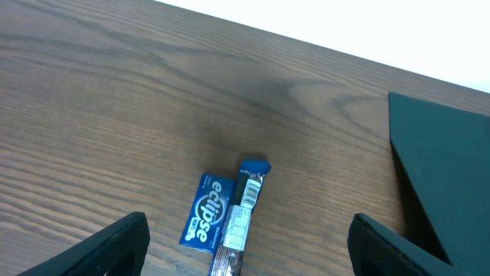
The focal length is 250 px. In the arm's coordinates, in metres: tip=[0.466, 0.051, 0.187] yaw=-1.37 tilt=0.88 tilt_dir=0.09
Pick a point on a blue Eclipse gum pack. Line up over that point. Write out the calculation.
Blue Eclipse gum pack: at (201, 233)
Where the gripper would land: (223, 239)
Gap right in the image ≈ -0.022 m
Gap up in the image ≈ 0.006 m
Image right, in the arm's axes = (cos(yaw), sin(yaw)) = (cos(-1.37), sin(-1.37)) = (0.199, -0.980)
Image up, in the arm's axes = (-sin(yaw), cos(yaw)) = (0.980, 0.199)
Move = gap right × image right + gap up × image up = -0.022 × (0.199, -0.980) + 0.006 × (0.980, 0.199) = (0.002, 0.023) m
Target = tip + move = (0.466, 0.051) + (0.002, 0.023) = (0.468, 0.074) m
Length of the move = √(0.002² + 0.023²) = 0.023 m
Lined up before the move (within 0.02 m)? 0.023 ≥ 0.02, so no
